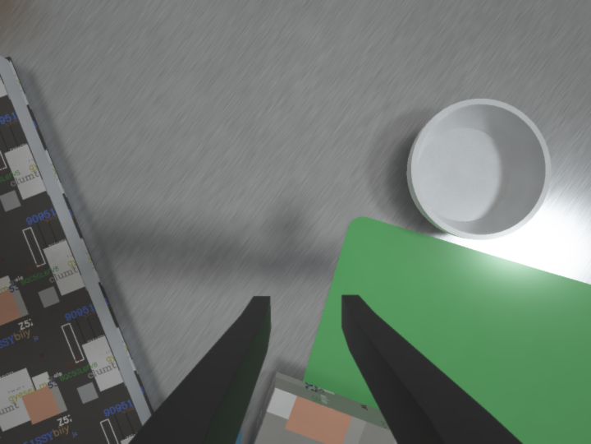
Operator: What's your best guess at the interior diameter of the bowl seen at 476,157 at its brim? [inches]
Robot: 2.9
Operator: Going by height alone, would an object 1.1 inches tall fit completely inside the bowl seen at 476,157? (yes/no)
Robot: No.
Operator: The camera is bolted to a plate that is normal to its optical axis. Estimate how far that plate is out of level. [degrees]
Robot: 1
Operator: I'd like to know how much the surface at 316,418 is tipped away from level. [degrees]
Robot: 0
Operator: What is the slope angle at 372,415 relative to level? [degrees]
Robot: 90
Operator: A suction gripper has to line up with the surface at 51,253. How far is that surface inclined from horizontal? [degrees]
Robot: 0
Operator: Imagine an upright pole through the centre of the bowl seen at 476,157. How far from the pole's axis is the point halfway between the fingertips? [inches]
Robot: 4.8
